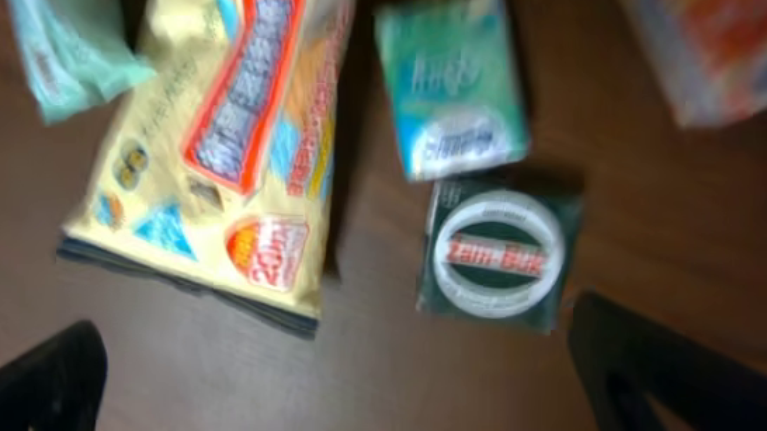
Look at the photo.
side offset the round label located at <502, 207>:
8.0 cm to the right
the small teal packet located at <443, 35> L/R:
right
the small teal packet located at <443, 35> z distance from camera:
19.0 cm
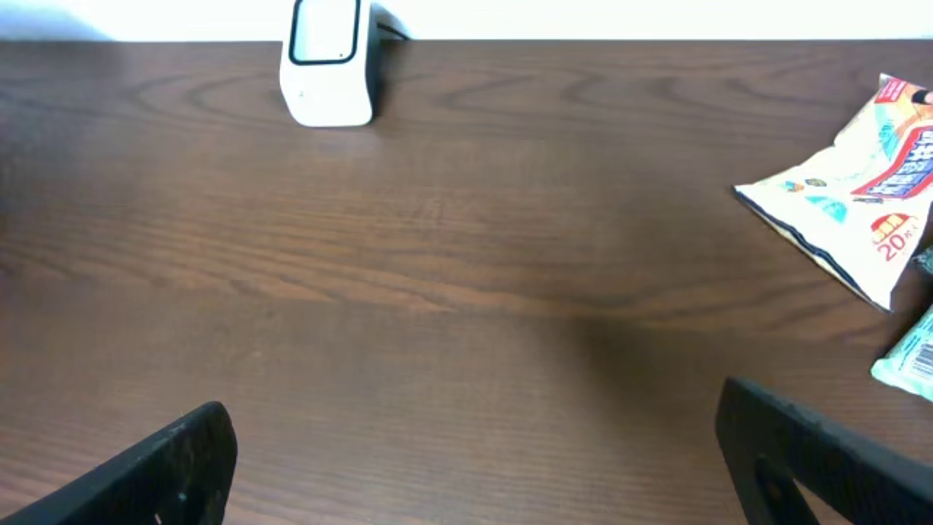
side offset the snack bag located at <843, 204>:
28.3 cm to the right
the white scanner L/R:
left
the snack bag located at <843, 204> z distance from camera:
35.0 cm
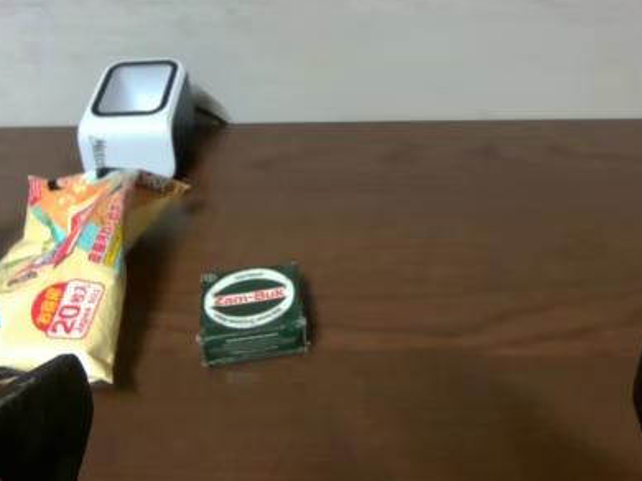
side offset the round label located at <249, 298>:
6.4 cm to the left
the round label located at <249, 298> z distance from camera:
32.6 cm
